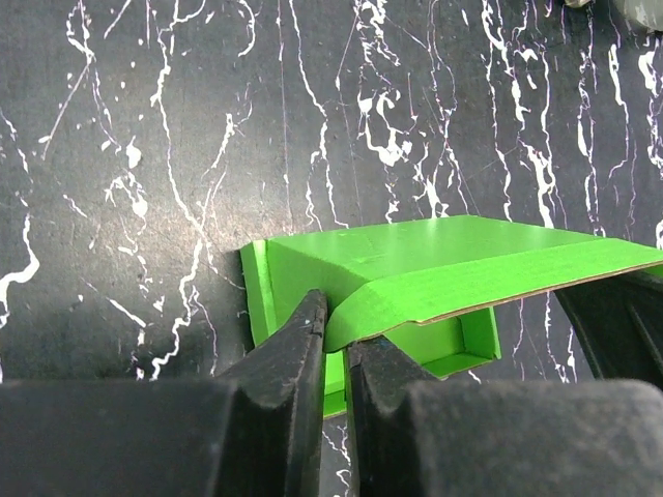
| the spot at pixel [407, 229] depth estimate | 21.4 cm |
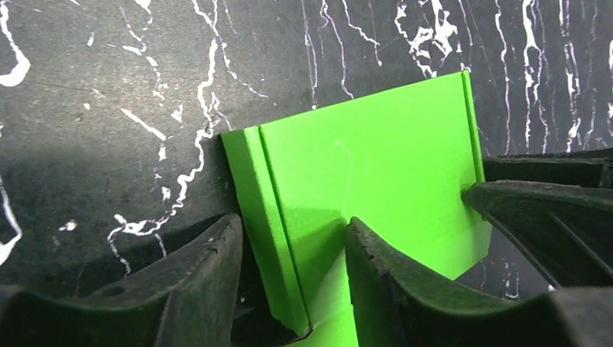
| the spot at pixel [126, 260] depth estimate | 12.9 cm |
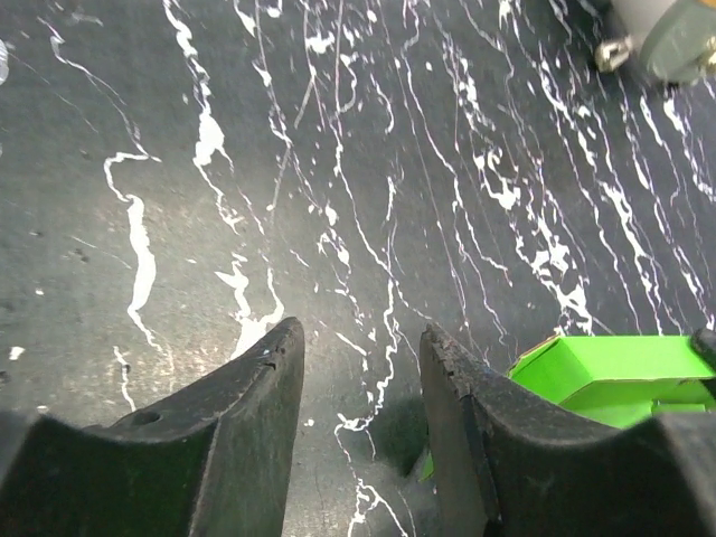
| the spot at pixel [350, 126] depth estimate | 27.3 cm |
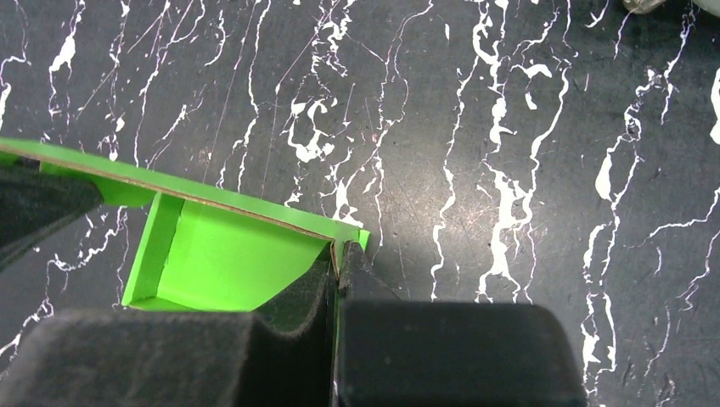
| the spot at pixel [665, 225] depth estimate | 21.5 cm |
